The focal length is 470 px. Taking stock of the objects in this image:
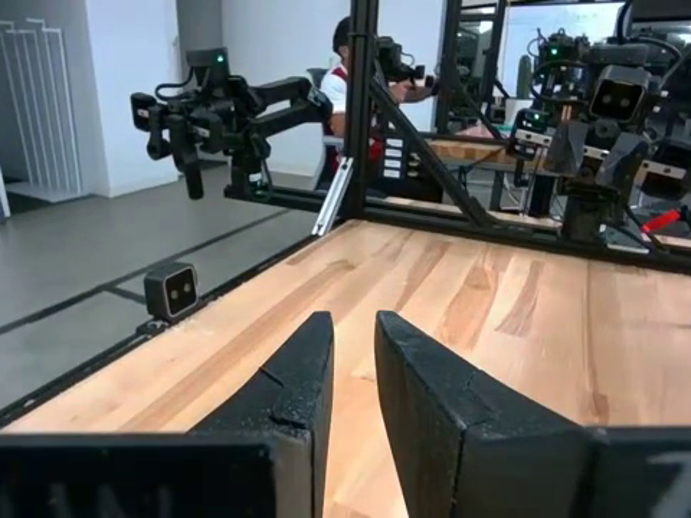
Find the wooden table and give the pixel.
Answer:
(508,302)

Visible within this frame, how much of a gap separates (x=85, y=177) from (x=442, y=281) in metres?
4.05

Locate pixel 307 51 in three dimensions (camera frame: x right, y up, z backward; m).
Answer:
(-0.336, 1.811, -4.064)

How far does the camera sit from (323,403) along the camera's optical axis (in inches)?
2.65

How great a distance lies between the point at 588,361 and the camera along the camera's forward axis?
1.440ft

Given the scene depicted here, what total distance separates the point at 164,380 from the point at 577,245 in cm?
59.4

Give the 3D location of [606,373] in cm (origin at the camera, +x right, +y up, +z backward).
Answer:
(22.9, -10.0, -42.3)

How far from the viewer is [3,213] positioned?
10.811ft

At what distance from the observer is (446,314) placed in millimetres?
513

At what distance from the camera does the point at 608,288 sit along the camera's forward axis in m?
0.59

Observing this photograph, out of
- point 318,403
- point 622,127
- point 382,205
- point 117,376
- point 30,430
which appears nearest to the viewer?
point 318,403

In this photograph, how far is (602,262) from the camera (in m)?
0.68

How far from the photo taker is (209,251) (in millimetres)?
2959

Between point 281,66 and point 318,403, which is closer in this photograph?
point 318,403

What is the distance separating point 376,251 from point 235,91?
1.399 ft

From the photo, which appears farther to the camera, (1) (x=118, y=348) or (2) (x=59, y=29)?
(2) (x=59, y=29)

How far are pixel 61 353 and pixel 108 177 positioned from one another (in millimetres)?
2335

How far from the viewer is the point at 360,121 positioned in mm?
763
